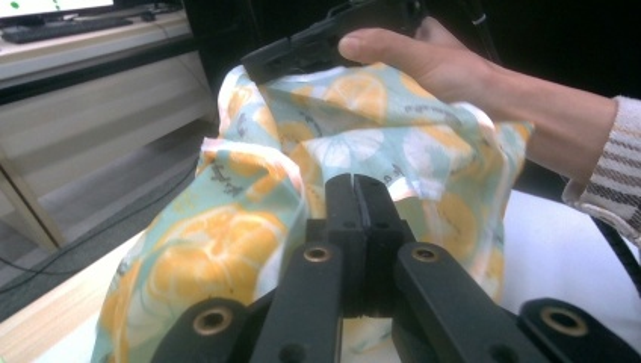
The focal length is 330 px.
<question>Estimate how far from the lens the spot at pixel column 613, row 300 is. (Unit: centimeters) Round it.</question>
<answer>roughly 35 cm</answer>
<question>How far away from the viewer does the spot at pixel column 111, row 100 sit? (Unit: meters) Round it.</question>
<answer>roughly 1.33 m</answer>
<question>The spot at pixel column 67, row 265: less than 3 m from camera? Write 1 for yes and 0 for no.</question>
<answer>1</answer>
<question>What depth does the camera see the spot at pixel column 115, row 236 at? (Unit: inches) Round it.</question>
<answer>roughly 55 in</answer>
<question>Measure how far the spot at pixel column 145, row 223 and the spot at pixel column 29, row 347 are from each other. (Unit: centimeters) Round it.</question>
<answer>roughly 121 cm</answer>
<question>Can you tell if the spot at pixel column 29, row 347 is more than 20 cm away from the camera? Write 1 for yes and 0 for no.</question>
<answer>1</answer>
